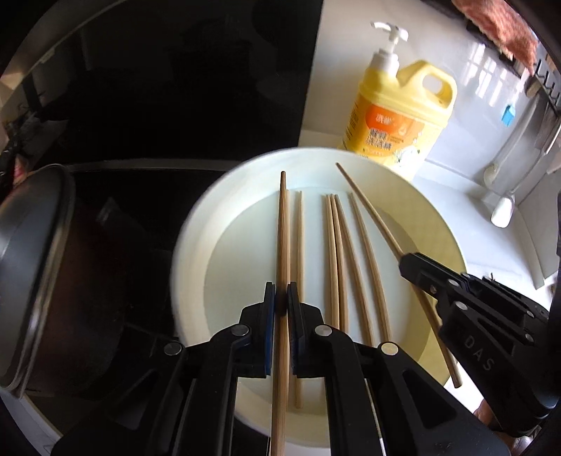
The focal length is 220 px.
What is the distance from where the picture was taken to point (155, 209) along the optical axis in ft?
0.860

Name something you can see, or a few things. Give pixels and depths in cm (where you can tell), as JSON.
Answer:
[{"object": "white bowl", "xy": [196, 225], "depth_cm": 17.2}, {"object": "dark lidded metal pot", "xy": [39, 274]}, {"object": "long wooden chopstick", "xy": [283, 246]}]

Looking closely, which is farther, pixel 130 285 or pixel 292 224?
pixel 292 224

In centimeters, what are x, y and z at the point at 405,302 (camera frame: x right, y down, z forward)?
(13.8, 7.5, 20.1)

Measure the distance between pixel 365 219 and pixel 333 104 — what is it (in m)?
0.193

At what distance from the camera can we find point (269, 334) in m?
0.077

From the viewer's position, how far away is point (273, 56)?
17.3 cm

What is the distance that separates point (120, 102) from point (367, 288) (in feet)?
1.354

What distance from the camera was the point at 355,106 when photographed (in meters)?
0.231

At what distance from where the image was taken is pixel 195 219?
0.169 m

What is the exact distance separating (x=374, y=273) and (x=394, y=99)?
0.203 m

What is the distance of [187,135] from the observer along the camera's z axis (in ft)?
0.878

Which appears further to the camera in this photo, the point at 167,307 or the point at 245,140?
the point at 245,140

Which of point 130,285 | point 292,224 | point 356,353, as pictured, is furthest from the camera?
point 292,224

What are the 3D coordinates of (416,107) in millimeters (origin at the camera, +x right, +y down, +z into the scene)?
(166, -154, 189)

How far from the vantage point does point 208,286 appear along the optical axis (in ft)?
0.629

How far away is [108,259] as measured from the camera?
130 mm

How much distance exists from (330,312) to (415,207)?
0.541 feet
